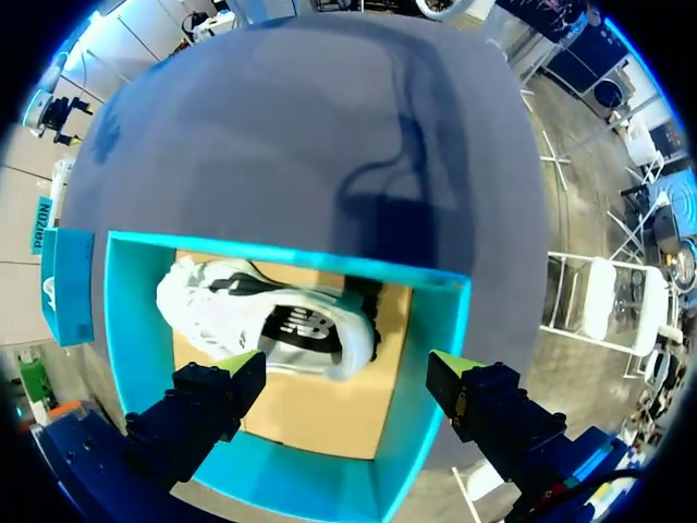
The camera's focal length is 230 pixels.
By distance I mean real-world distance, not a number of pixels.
The distance of point <307, 224> from point <340, 102> is about 206 mm.
The distance of point <305, 117> from point <330, 179> is about 121 mm.
The distance of point <533, 349> from point <158, 277> is about 596 mm.
